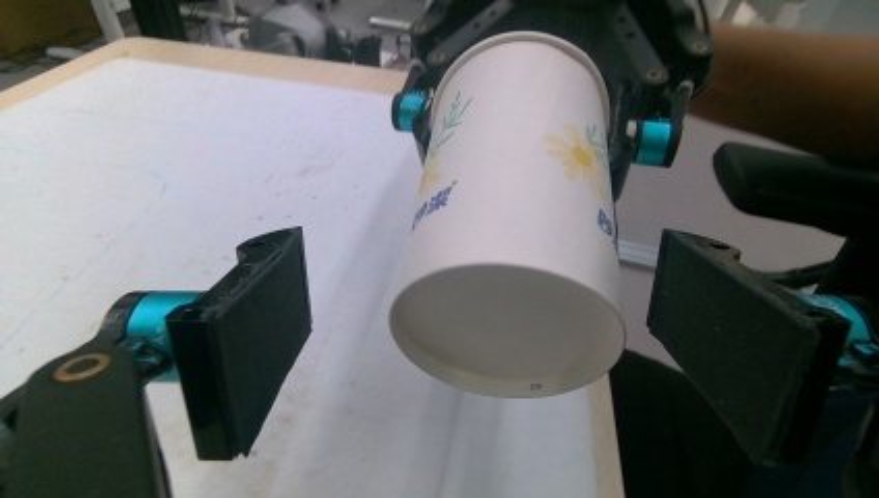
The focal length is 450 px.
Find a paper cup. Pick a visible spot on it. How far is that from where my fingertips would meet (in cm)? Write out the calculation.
Where the fingertips would meet: at (481, 273), depth ~ 11.2 cm
Paper cup: at (508, 324), depth ~ 10.2 cm
Ahead = object depth - fingertip depth = 10.2 - 11.2 = -1.0 cm
Right of the fingertips ~ 0.5 cm
Down from the fingertips ~ 1.1 cm
Total distance = sqrt(ahead**2 + right**2 + down**2) = sqrt((-1.0)**2 + 0.5**2 + 1.1**2) = 1.6 cm
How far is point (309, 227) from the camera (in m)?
0.312
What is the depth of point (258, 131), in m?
0.404
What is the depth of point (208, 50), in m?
0.565
